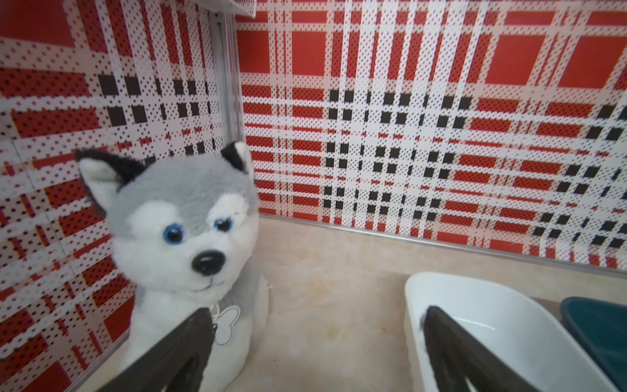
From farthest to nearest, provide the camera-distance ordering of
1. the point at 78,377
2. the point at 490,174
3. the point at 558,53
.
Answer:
1. the point at 490,174
2. the point at 558,53
3. the point at 78,377

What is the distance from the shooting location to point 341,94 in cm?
45.3

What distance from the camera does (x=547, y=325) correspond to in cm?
25.0

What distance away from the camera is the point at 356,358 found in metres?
0.265

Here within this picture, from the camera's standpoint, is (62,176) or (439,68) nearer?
(62,176)

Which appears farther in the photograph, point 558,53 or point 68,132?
point 558,53

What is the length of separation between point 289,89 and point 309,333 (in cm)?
42.2

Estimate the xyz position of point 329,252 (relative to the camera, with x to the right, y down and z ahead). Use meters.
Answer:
(0.027, 0.109, 0.440)

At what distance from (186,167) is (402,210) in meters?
0.481

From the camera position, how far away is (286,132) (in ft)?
1.663

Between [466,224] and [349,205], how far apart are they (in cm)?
27.4

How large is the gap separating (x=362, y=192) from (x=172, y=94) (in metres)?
0.416

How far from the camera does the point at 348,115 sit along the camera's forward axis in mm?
468

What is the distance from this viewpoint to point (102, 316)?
29.4 centimetres

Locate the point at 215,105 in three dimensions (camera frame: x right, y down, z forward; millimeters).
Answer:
(-211, -173, 458)

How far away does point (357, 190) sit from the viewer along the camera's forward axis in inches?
21.07

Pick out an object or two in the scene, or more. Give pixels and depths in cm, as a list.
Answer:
- husky (176, 236): 16.2 cm

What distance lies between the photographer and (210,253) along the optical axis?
0.163 m
